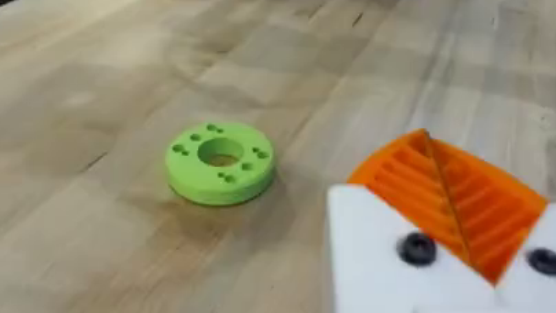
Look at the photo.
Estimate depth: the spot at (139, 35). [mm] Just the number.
614
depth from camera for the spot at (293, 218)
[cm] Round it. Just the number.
39
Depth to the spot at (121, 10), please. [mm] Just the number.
665
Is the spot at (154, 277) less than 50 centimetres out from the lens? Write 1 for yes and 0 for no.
1
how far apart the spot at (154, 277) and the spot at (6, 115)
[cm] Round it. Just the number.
25
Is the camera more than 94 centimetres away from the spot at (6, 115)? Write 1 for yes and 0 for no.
0
